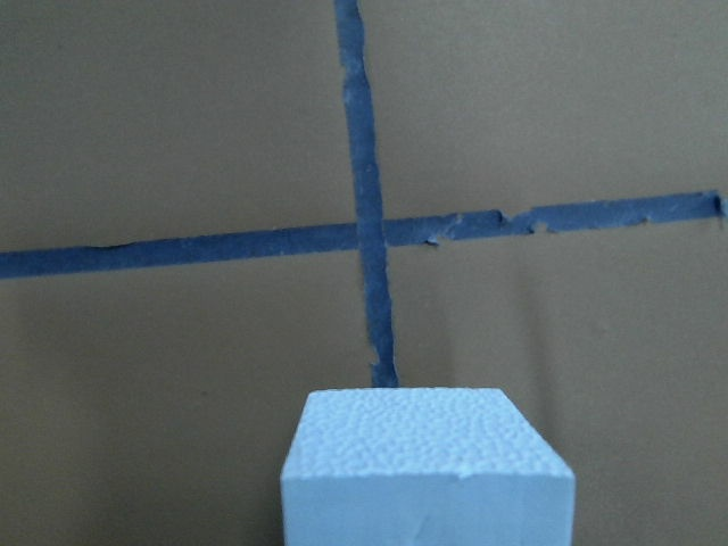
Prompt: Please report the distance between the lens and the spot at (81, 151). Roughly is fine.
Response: Roughly 192 mm

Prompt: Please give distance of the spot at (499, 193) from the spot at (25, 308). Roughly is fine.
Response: Roughly 179 mm

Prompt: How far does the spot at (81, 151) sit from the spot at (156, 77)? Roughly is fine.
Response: Roughly 39 mm

